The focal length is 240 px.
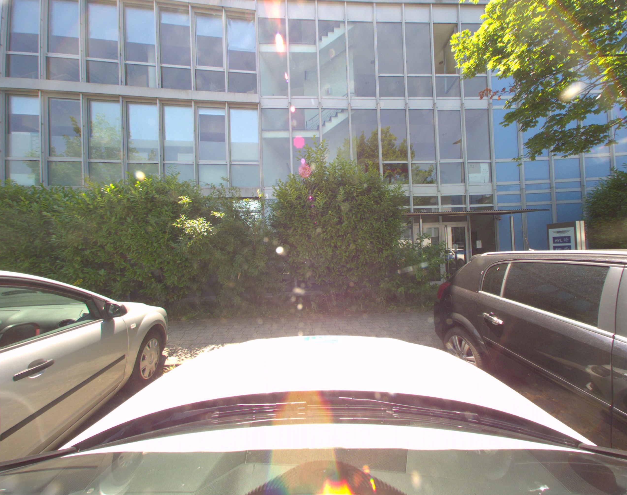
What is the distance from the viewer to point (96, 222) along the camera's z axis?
4766 mm

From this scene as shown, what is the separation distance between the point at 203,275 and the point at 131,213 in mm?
1868

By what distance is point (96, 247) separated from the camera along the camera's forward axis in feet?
16.3

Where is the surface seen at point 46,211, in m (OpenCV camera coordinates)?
(-5.92, -0.80, 5.42)

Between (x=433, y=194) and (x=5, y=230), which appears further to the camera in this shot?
(x=433, y=194)

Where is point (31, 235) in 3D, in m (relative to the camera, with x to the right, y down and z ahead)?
(-6.03, -0.26, 5.24)

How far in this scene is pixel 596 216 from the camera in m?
7.68

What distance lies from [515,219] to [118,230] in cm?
1338

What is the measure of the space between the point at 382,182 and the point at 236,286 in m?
4.04

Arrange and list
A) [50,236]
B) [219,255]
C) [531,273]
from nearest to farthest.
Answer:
[531,273] → [219,255] → [50,236]

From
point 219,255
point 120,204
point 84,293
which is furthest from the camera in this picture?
point 120,204

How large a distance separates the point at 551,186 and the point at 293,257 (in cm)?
1159

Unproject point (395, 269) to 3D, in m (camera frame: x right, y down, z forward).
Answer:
(2.17, 0.55, 6.18)

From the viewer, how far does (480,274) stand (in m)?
2.34

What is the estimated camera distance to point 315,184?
559cm

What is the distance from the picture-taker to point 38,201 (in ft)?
18.2

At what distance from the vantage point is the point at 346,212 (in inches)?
203

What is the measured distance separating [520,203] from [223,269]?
11801 millimetres

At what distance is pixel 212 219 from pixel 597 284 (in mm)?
6013

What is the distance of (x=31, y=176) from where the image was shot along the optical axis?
830cm

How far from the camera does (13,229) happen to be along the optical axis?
5.14m

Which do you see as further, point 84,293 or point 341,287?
point 341,287

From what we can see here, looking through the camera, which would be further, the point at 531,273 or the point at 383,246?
the point at 383,246
